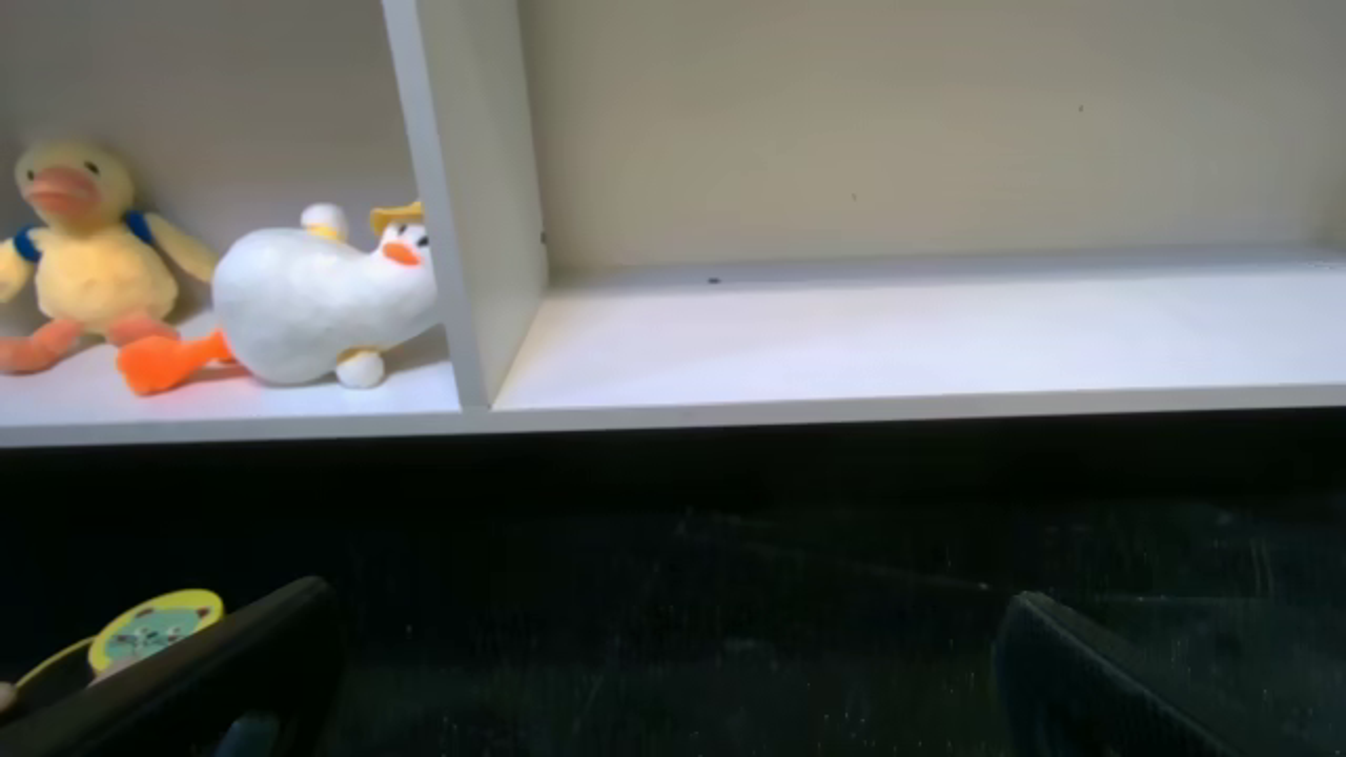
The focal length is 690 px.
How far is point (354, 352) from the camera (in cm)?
33.2
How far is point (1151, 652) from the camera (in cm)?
28.3
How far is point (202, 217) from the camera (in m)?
0.430
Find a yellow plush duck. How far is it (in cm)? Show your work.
Location: (106, 280)
Edges: (108, 154), (108, 339)
Size in the image = 339 − 154 = 185 px
Real size ≈ 10.6 cm
Distance = focal length × real size ÷ size in the image = 690 × 10.6 ÷ 185 = 39.5 cm
